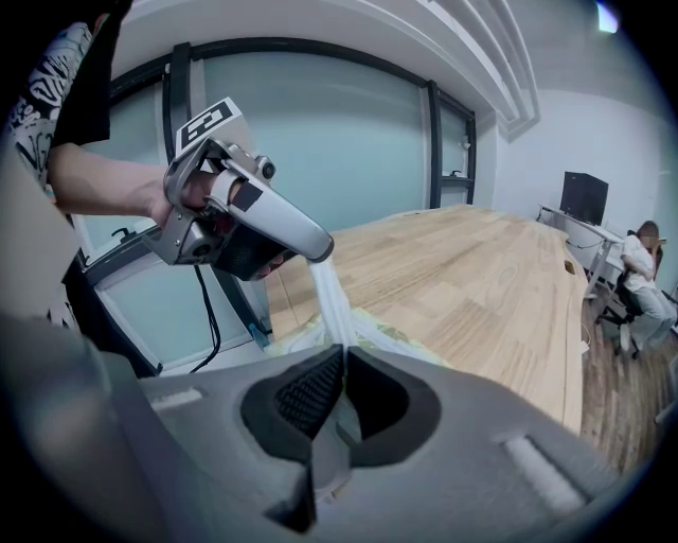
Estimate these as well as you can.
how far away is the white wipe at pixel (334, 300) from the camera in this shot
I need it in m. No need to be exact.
Looks like 0.12 m.
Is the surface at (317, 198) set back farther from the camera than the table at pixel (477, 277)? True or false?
true
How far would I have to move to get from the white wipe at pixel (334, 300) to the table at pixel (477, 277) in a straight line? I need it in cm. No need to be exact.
Roughly 31 cm in a straight line.
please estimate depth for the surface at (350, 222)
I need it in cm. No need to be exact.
I'd say 109 cm.
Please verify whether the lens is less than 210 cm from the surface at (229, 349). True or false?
true
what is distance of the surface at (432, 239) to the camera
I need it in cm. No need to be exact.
45 cm, roughly.
